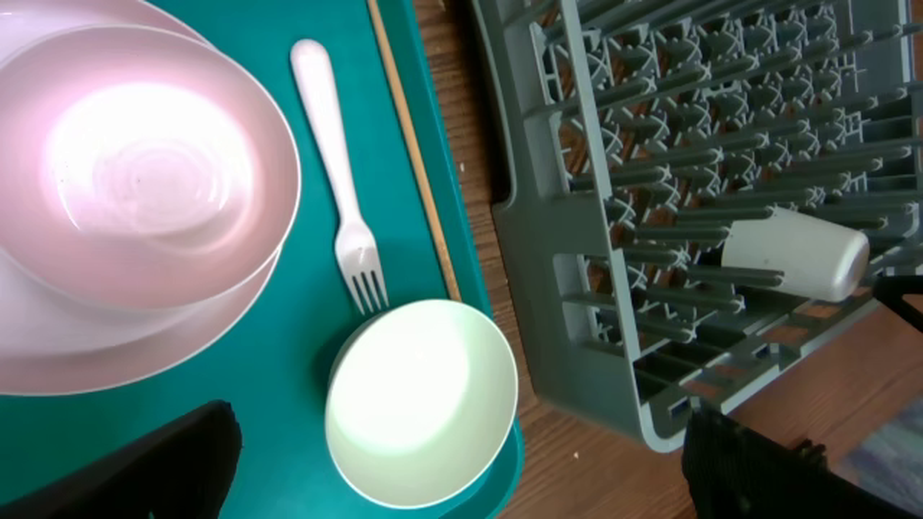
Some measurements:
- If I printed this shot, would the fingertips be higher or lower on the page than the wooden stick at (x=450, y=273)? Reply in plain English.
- In the shot, the fingertips appear lower than the wooden stick at (x=450, y=273).
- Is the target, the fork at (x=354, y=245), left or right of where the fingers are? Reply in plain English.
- Measured against the claw, the fork at (x=354, y=245) lies left.
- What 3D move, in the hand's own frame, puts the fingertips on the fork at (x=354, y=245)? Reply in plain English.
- The TCP reaches the fork at (x=354, y=245) after a tool-frame translation of 6.5 centimetres left, 4.3 centimetres down and 18.4 centimetres forward.
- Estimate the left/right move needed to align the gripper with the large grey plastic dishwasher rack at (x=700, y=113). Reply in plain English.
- Centering the tool tip on the large grey plastic dishwasher rack at (x=700, y=113) calls for a sideways translation of 19.3 centimetres right.
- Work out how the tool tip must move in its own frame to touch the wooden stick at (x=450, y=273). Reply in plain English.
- In the gripper's own frame, the offset from the fingertips to the wooden stick at (x=450, y=273) is 0.8 centimetres left, 7.3 centimetres down and 20.7 centimetres forward.
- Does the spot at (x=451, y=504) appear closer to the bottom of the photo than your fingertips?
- Yes.
